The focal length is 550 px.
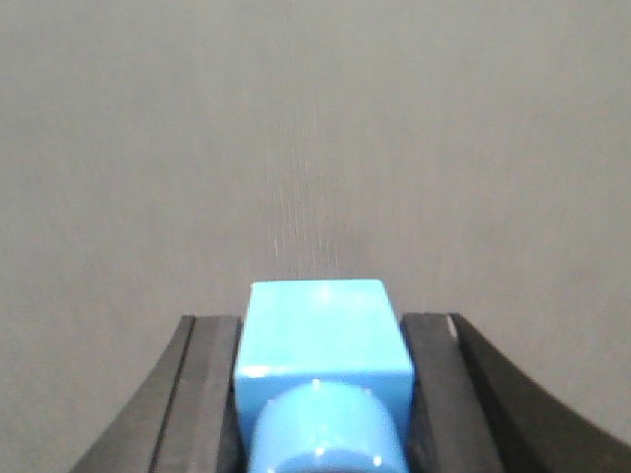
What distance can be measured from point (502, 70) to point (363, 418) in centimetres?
44.0

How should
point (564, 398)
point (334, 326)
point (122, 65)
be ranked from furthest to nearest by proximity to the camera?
point (122, 65) → point (564, 398) → point (334, 326)

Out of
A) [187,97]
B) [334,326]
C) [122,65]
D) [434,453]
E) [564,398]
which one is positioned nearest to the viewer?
[434,453]

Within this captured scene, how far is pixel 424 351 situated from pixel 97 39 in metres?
0.522

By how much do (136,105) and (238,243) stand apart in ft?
0.593

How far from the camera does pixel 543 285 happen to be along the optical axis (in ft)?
1.071

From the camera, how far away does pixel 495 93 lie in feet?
1.454

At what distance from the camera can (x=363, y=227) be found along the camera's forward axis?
0.354m

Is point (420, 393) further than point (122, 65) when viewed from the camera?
No

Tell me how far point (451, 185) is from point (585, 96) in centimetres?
15.5

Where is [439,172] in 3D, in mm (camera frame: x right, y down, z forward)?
(88, -45, 387)

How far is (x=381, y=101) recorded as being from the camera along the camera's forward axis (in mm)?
438

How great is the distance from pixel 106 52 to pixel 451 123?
12.66 inches

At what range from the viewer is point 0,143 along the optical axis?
429 mm

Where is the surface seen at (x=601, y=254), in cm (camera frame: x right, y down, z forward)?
(17.6, 1.1, 33.9)

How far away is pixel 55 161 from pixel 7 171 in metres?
0.035

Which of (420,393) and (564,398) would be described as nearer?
(420,393)

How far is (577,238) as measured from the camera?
0.348 meters

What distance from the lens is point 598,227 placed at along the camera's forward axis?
1.156 ft

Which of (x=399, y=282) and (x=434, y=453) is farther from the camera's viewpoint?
(x=399, y=282)

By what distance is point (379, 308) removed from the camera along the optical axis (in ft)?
0.355

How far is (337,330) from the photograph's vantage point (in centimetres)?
10.1

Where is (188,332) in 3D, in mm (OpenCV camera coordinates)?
(-24, 18, 107)
